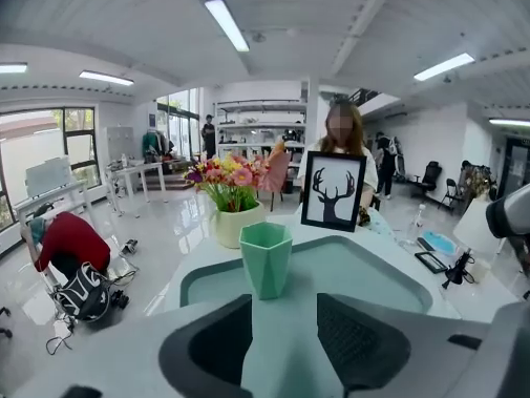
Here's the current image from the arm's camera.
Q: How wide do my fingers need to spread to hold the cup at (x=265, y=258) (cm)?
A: Best guess: 5.4 centimeters.
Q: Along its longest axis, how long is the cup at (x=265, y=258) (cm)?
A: 10.6 centimeters.
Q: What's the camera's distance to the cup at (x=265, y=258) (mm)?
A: Approximately 172 millimeters.
